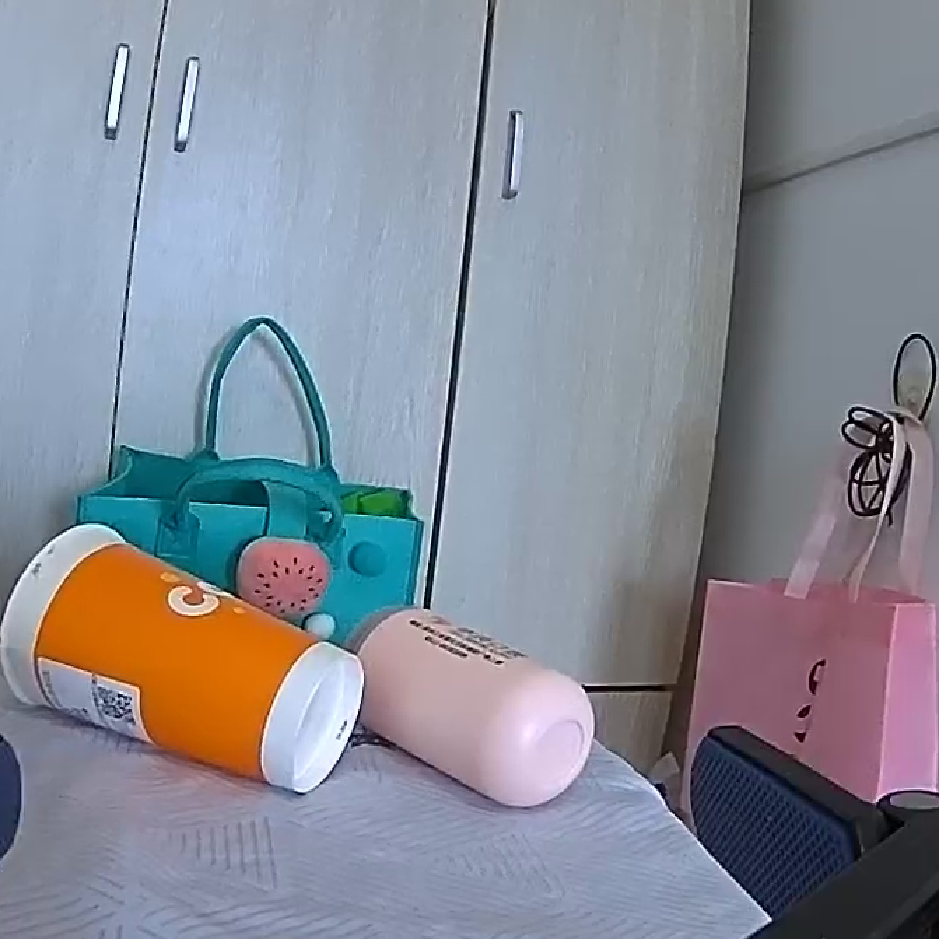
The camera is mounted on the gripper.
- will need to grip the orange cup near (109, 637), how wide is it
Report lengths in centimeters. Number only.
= 6.8
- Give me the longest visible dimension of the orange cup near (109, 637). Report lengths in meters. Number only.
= 0.151
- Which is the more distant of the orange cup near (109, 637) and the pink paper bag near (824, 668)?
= pink paper bag
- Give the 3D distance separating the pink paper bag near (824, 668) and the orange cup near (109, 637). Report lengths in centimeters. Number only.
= 70.8
